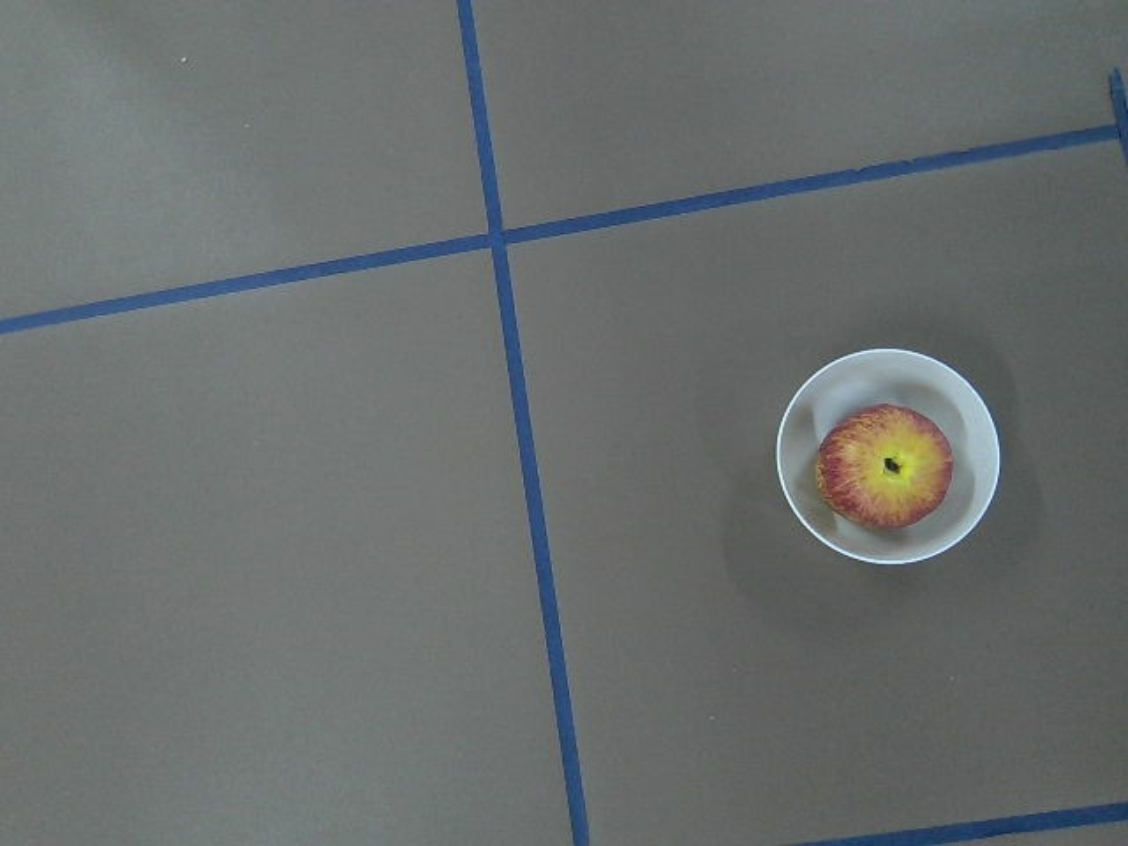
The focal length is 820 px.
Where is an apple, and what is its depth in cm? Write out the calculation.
Pixel: (883, 467)
Endpoints: (884, 404), (884, 527)
Span in pixels = 527 - 404 = 123 px
Actual span ≈ 6.8 cm
Depth = focal length * actual span / span in pixels = 820 * 6.8 / 123 = 45.3 cm
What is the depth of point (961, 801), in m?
0.477
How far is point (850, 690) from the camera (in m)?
0.490
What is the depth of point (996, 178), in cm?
51.7
